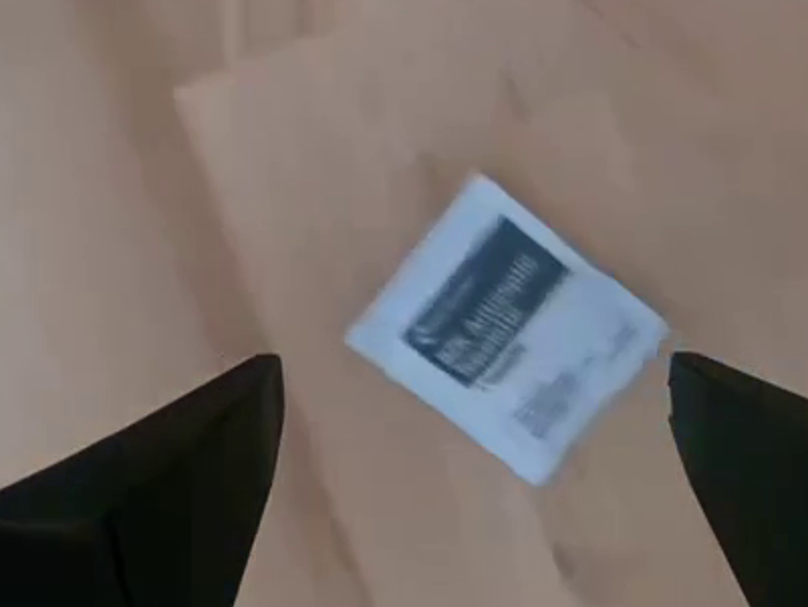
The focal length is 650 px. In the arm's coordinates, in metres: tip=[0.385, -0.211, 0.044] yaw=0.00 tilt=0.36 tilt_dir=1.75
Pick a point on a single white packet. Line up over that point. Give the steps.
Single white packet: at (508, 331)
Where the gripper would land: (479, 358)
Offset right in the picture ≈ 0.007 m
Offset up in the picture ≈ 0.007 m
Picture right, in the arm's axes = (cos(yaw), sin(yaw)) = (cos(0.00), sin(0.00)) = (1.000, 0.000)
Picture up, in the arm's axes = (-sin(yaw), cos(yaw)) = (0.000, 1.000)
Move = offset right × picture right + offset up × picture up = 0.007 × (1.000, 0.000) + 0.007 × (0.000, 1.000) = (0.007, 0.007) m
Goal = tip + move = (0.385, -0.211) + (0.007, 0.007) = (0.392, -0.204) m
Length of the move = √(0.007² + 0.007²) = 0.010 m
Lined up before moving (within 0.02 m)? 0.010 < 0.02, so yes
